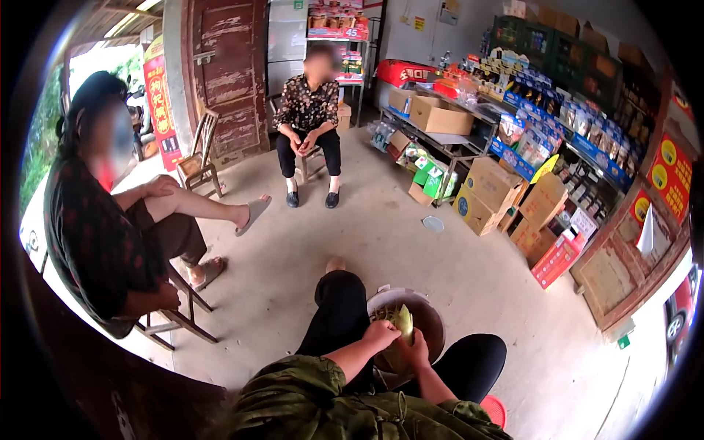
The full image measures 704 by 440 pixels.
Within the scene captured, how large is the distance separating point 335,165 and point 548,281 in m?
1.84

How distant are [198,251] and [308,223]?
2.335 ft

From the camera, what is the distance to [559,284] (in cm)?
130.6

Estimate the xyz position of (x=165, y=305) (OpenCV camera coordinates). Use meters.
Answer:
(-0.625, 0.289, 0.454)

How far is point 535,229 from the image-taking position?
1379 mm

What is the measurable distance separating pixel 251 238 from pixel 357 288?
0.90 metres

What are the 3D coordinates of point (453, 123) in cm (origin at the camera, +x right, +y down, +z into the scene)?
(69.3, -70.5, 157.5)

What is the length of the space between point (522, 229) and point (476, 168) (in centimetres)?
64.5

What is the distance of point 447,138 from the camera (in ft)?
5.18

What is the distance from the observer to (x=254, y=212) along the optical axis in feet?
3.37

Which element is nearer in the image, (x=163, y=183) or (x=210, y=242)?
(x=163, y=183)

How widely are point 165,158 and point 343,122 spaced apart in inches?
80.06

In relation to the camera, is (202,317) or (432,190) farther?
(432,190)

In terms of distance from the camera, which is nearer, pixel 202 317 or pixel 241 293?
pixel 202 317

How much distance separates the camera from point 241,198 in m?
1.47

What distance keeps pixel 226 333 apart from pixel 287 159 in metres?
1.07

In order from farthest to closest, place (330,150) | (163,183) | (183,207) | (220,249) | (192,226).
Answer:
1. (330,150)
2. (220,249)
3. (192,226)
4. (183,207)
5. (163,183)

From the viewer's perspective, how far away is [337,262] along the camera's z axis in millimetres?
1183

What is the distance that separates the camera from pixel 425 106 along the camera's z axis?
1.55 metres

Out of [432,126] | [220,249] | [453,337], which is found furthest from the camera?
[432,126]

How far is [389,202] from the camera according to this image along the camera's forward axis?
1.65m

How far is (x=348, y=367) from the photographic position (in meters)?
0.41

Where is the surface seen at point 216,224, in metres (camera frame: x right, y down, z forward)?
(-0.977, 0.069, 1.263)
